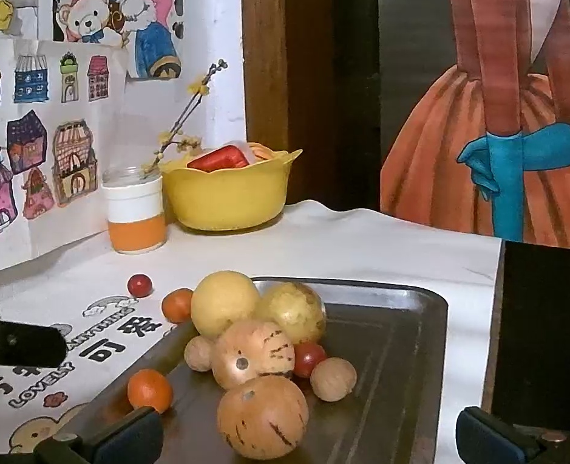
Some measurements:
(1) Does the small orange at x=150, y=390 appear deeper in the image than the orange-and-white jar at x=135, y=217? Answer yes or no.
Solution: no
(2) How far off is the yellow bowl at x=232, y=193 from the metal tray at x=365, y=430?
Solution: Roughly 40.3 cm.
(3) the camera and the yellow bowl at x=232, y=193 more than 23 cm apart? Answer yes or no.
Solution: yes
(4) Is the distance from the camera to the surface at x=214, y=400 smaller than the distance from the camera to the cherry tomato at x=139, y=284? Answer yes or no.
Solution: yes
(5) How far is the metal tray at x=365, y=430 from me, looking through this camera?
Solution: About 23.3 cm from the camera.
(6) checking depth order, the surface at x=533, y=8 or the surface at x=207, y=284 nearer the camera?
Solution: The surface at x=207, y=284 is closer.
